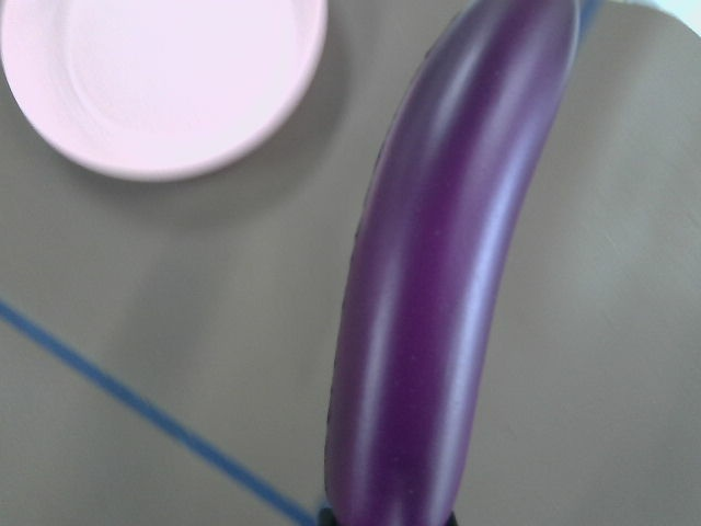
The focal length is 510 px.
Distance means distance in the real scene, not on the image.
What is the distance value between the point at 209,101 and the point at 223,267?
0.384 ft

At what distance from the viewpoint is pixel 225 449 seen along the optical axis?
32.3 cm

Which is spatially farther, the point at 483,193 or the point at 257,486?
the point at 257,486

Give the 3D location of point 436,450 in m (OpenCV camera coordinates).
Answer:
(0.016, 0.035, 0.097)

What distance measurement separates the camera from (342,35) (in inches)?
14.41

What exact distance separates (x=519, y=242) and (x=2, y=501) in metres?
0.38

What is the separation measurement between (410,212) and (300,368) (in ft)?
0.83

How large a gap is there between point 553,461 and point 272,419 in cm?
17.6

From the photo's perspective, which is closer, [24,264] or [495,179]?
[495,179]

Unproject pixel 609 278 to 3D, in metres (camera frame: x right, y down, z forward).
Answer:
(0.167, 0.008, 0.329)

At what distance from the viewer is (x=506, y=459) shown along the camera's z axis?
12.34 inches

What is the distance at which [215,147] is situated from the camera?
1.144ft

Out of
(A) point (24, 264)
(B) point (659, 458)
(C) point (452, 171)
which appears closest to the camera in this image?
(C) point (452, 171)

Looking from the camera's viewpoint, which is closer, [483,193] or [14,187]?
[483,193]

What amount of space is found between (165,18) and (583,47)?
30.0cm

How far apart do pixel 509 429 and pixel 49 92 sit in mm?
385

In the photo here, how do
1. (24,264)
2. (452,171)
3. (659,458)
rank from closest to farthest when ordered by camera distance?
(452,171), (659,458), (24,264)

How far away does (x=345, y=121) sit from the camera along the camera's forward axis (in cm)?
35.5

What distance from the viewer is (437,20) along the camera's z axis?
0.36 meters

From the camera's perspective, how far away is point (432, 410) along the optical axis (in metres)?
0.10

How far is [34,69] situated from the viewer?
0.36 metres

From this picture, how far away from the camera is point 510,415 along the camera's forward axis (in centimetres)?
31.8

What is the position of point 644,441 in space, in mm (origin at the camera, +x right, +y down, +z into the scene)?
(180, 107, 312)
